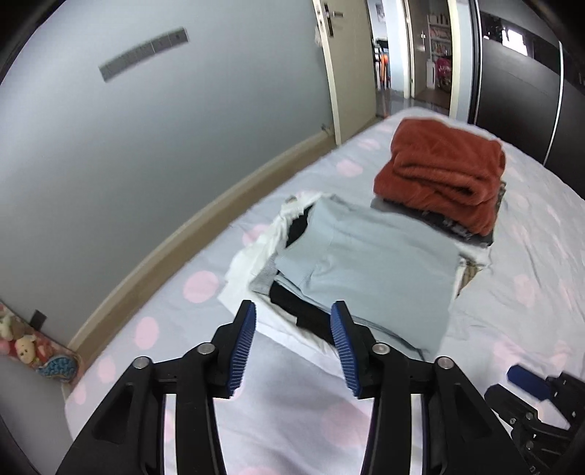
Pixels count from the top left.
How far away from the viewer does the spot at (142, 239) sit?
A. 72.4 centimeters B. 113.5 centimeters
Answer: B
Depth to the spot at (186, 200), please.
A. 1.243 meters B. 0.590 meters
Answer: A
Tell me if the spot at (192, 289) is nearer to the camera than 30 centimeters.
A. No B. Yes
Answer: A
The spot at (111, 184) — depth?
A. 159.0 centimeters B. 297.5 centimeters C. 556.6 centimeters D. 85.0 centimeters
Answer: D
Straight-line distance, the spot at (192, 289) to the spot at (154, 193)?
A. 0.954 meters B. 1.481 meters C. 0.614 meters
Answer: A
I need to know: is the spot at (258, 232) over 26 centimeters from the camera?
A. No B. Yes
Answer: B
